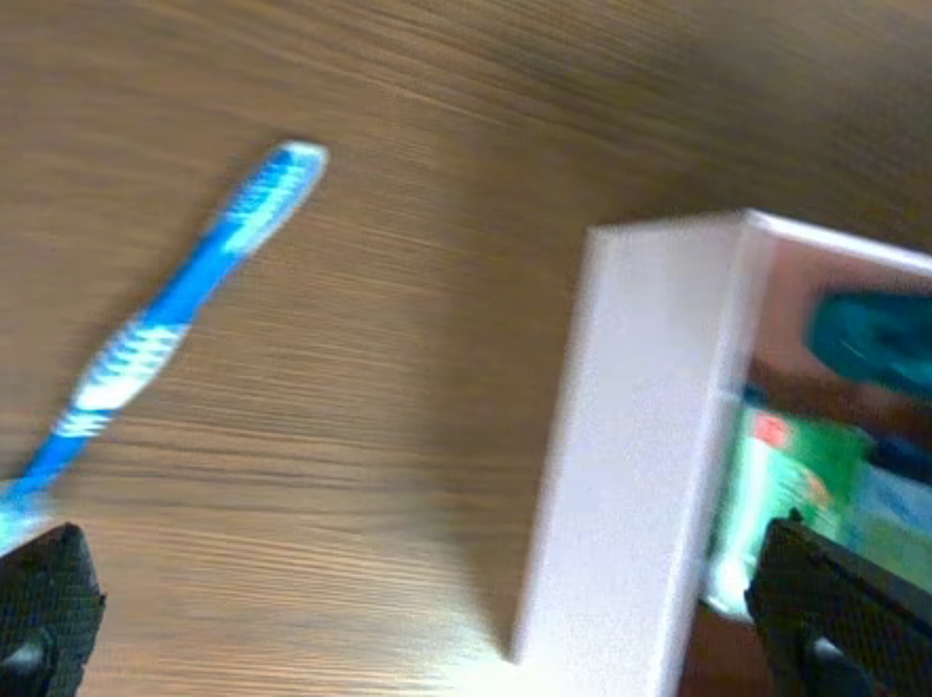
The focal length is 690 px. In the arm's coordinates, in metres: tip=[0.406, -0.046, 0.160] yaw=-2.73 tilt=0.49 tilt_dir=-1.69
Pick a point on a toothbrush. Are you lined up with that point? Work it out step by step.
Toothbrush: pixel (3, 516)
Where the gripper would land: (311, 390)
Offset right in the picture ≈ -0.106 m
Offset up in the picture ≈ -0.040 m
Picture right, in the arm's axes = (cos(yaw), sin(yaw)) = (cos(-2.73), sin(-2.73)) = (-0.916, -0.400)
Picture up, in the arm's axes = (-sin(yaw), cos(yaw)) = (0.400, -0.916)
Move = offset right * picture right + offset up * picture up = -0.106 * (-0.916, -0.400) + (-0.040) * (0.400, -0.916) = (0.081, 0.079) m
New position = tip + move = (0.406, -0.046) + (0.081, 0.079) = (0.487, 0.033) m
Distance to move = sqrt(0.081^2 + 0.079^2) = 0.113 m
Lined up (within 0.02 m)? 0.113 >= 0.02, so no
